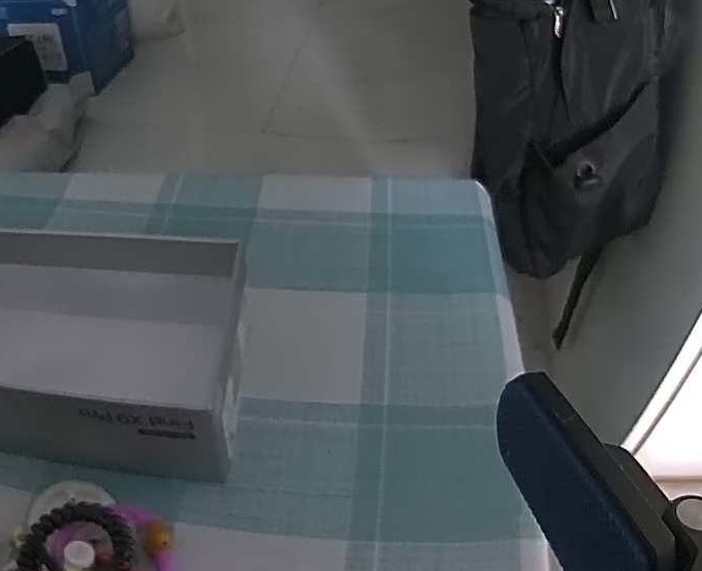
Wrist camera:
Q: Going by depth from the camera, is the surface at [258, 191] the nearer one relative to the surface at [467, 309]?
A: No
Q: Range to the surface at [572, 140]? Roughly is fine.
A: About 50 centimetres
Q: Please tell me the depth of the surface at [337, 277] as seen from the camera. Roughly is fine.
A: About 37 centimetres
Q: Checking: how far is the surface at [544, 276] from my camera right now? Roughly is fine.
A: About 61 centimetres
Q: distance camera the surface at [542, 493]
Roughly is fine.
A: About 10 centimetres
